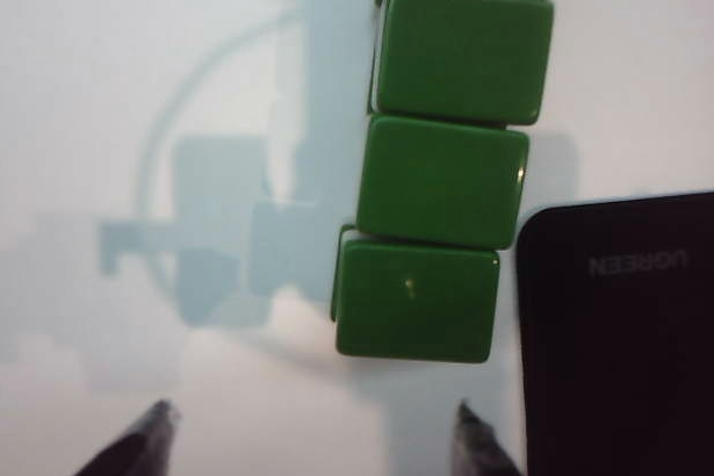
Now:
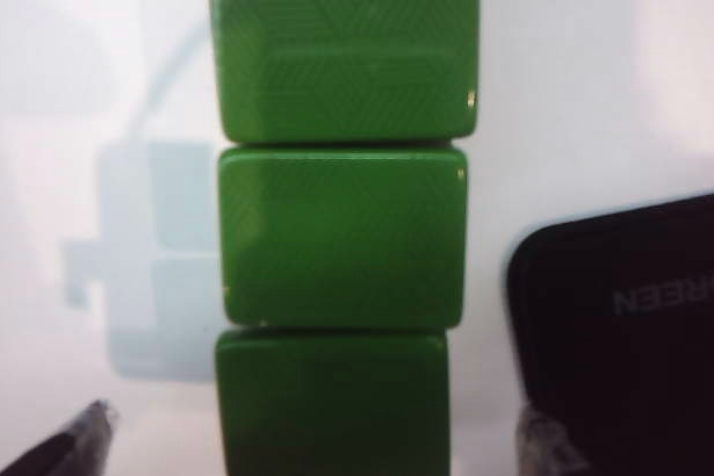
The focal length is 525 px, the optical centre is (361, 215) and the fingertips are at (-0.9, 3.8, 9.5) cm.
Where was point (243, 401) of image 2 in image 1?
[359, 287]
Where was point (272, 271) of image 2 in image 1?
[396, 197]
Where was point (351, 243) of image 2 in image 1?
[451, 184]
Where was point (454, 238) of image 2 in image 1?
[515, 190]
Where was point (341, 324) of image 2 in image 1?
[435, 239]
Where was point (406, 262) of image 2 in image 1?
[484, 202]
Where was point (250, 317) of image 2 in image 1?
[375, 228]
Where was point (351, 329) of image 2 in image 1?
[439, 244]
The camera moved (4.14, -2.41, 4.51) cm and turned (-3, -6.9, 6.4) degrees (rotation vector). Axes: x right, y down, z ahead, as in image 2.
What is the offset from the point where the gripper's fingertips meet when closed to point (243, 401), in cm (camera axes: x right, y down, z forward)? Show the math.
In image 1: (359, 287)
Lens distortion: small
Corrected for the turn = (359, 287) rotated by (3, 6.9, -6.4) degrees = (429, 256)
Parallax in x = 429 − 243 = 186 px
Pixels from centre = 429 − 361 = 68 px
Depth = (focal length × move right − pixels from centre × move ahead) ÷ parallax = (525 × 4.14 − 68 × 4.51) ÷ 186 = (2173.5 − 306.68) ÷ 186 = 1866.82 ÷ 186 = 10.0 cm
Right of the camera = (x − centre x) × depth ÷ focal length = (243 − 361) × 10.0 ÷ 525 = -2.2 cm
Down from the camera = (y − centre y) × depth ÷ focal length = (401 − 215) × 10.0 ÷ 525 = 3.5 cm
Offset = (right, down, depth) − fingertips = (-2.2, 3.5, 10.0) − (-0.9, 3.8, 9.5) = (-1.3, -0.3, 0.5) cm
Would closing now pinch that exact spot? maybe
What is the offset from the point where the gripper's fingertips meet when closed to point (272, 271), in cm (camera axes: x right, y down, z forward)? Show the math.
In image 1: (396, 197)
Lens distortion: small
Corrected for the turn = (396, 197) rotated by (3, 6.9, -6.4) degrees = (457, 161)
Parallax in x = 457 − 272 = 185 px
Pixels from centre = 457 − 361 = 96 px
Depth = (focal length × move right − pixels from centre × move ahead) ÷ parallax = (525 × 4.14 − 96 × 4.51) ÷ 185 = (2173.5 − 432.96) ÷ 185 = 1740.54 ÷ 185 = 9.4 cm
Right of the camera = (x − centre x) × depth ÷ focal length = (272 − 361) × 9.4 ÷ 525 = -1.6 cm
Down from the camera = (y − centre y) × depth ÷ focal length = (271 − 215) × 9.4 ÷ 525 = 1.0 cm
Offset = (right, down, depth) − fingertips = (-1.6, 1.0, 9.4) − (-0.9, 3.8, 9.5) = (-0.7, -2.8, -0.1) cm
Would closing now pinch that exact spot? no
